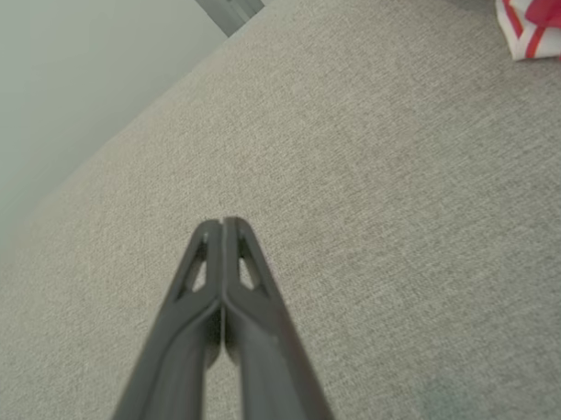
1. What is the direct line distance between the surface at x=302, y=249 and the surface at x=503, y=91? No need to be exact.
11 centimeters
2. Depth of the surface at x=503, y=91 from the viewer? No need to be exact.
20 centimeters
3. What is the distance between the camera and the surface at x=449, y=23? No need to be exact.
24 centimeters
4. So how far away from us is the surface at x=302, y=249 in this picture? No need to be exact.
21 centimeters
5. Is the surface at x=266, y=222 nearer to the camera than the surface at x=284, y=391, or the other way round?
the surface at x=284, y=391
